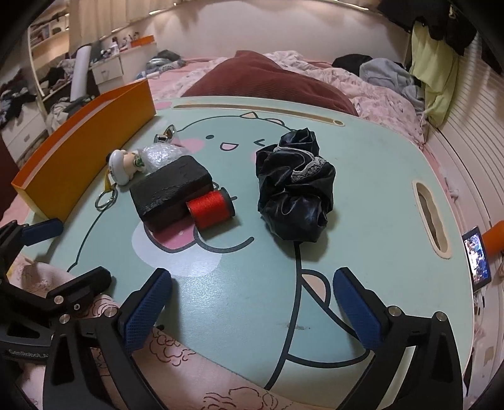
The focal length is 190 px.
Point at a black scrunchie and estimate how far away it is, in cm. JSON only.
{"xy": [296, 181], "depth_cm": 11.4}
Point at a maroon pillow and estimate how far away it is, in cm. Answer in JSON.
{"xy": [249, 74], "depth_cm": 28.7}
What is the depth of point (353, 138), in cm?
21.5
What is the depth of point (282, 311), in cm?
10.0
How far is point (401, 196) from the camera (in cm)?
15.6
